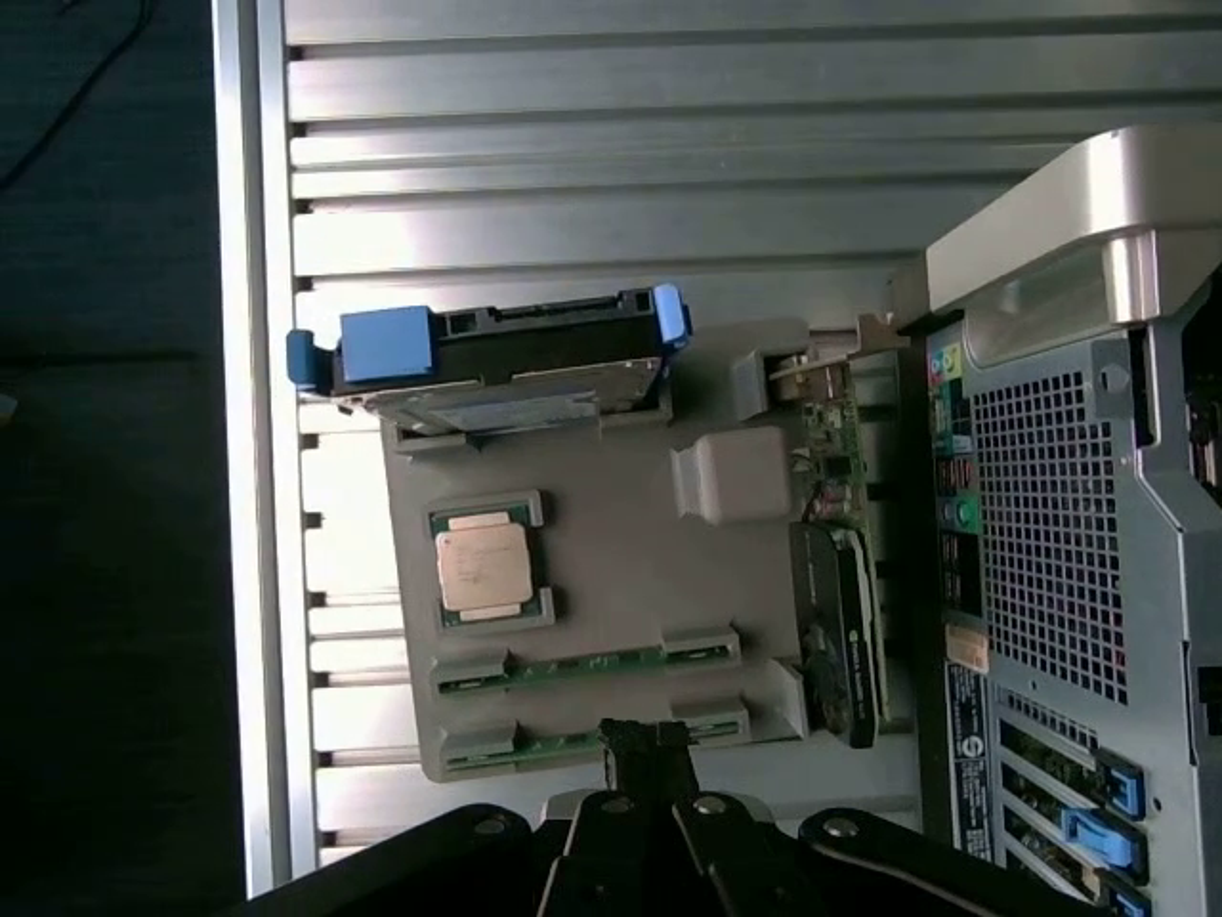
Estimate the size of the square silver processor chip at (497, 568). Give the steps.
Actual size ≈ 4.2 cm
Edges: (440, 574), (530, 566)
Size in the image = √((530 - 440)² + (574 - 566)²) = 90 px
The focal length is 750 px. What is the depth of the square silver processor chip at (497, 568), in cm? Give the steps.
Depth = focal length × actual size / size in the image = 750 × 4.2 / 90 = 35.0 cm
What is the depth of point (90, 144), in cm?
125.4
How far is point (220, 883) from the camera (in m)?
1.19
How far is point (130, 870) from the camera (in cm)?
119.8
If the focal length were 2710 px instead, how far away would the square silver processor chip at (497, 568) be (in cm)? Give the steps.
Depth = focal length × actual size / size in the image = 2710 × 4.2 / 90 = 126.5 cm
